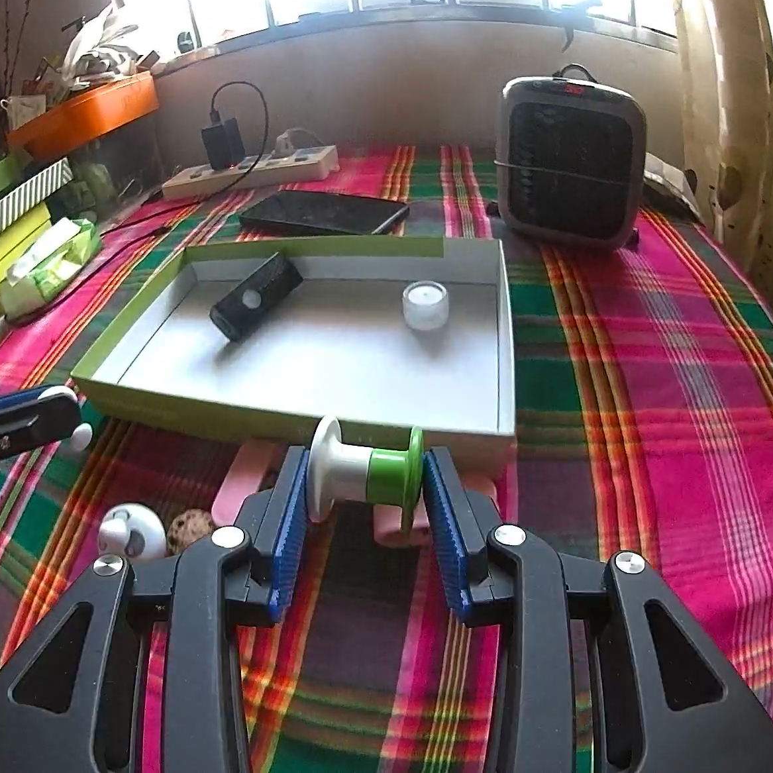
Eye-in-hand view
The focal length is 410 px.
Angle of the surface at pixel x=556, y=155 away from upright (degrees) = 7
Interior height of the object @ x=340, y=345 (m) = 0.035
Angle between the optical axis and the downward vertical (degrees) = 42
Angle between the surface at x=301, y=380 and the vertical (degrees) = 89
